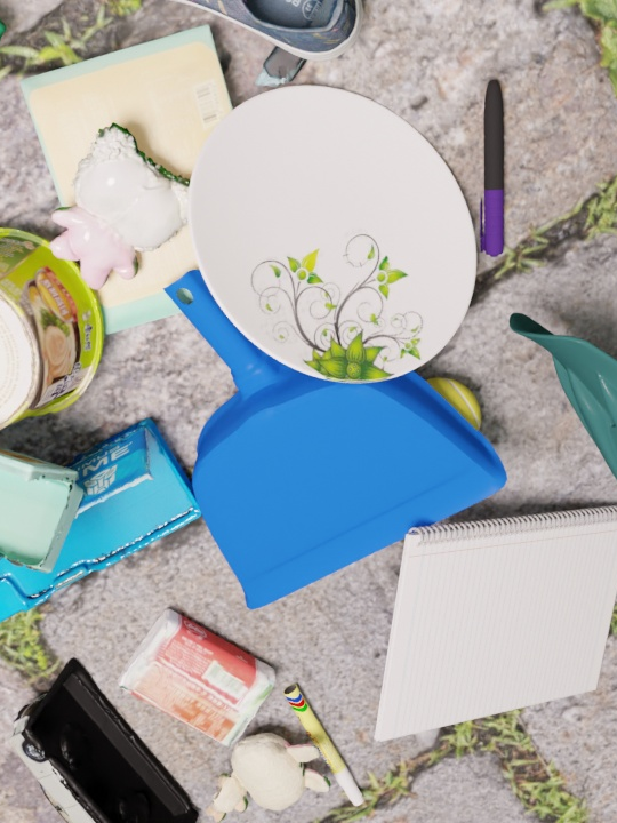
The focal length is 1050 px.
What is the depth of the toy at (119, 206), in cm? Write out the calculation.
Endpoints: (182, 178), (89, 286)
True size ~ 10.1 cm
Size in pixels = sqrt((182 - 89)**2 + (286 - 178)**2) = 143 px
Depth = focal length * true size / size in pixels = 1050 * 10.1 / 143 = 74.2 cm
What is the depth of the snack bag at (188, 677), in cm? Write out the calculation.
Endpoints: (141, 643), (258, 711)
True size ~ 11.5 cm
Size in pixels = sqrt((258 - 141)**2 + (711 - 643)**2) = 135 px
Depth = focal length * true size / size in pixels = 1050 * 11.5 / 135 = 89.4 cm
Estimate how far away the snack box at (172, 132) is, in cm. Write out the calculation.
Endpoints: (102, 56), (178, 313)
True size ~ 20.0 cm
Size in pixels = sqrt((178 - 102)**2 + (313 - 56)**2) = 268 px
Depth = focal length * true size / size in pixels = 1050 * 20.0 / 268 = 78.4 cm
